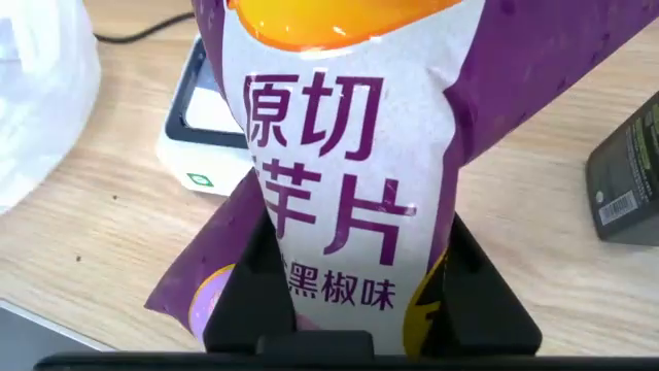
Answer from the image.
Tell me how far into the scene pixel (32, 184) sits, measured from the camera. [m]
0.285 m
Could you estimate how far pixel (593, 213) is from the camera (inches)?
8.8 in
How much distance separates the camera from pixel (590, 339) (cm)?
19.8 cm
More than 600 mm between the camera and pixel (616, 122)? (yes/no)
no
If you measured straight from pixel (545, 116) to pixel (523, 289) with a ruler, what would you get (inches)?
5.5 in
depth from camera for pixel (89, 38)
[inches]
13.1 in
